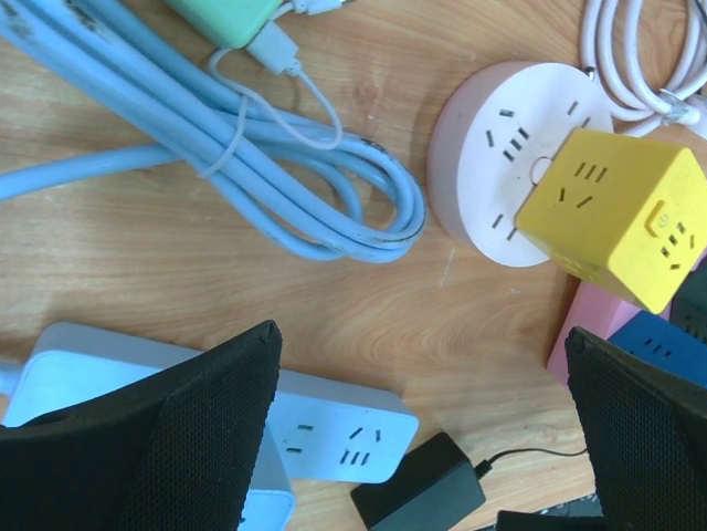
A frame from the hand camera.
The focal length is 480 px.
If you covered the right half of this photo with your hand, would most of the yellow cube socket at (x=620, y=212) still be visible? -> No
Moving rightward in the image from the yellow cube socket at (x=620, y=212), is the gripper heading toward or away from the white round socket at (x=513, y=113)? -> Away from
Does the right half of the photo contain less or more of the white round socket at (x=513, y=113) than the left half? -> More
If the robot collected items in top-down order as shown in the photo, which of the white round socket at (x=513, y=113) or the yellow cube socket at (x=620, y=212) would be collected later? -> The yellow cube socket
